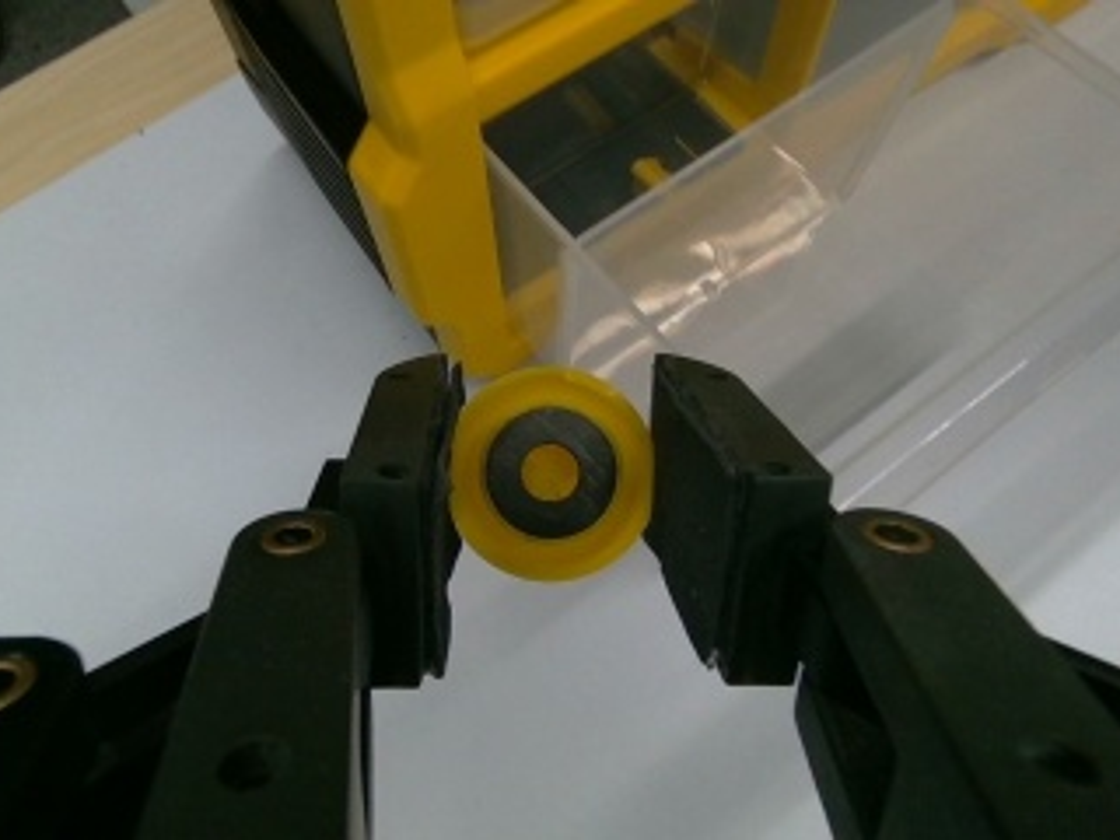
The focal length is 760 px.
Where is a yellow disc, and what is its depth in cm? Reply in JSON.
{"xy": [554, 463], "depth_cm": 9.5}
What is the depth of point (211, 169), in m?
0.31
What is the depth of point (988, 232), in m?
0.27
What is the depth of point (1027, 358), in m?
0.14
